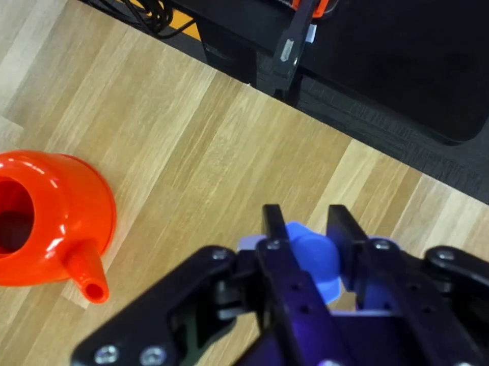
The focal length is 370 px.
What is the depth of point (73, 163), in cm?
30.7
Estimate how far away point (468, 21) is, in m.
0.33
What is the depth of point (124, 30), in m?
0.36
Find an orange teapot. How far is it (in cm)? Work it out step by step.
Pixel: (57, 191)
Endpoints: (5, 285), (18, 150)
Apparent size = √((18 - 5)² + (285 - 150)²) = 136 px
True size ≈ 9.6 cm
Distance = focal length × true size / apparent size = 370 × 9.6 / 136 = 26.1 cm
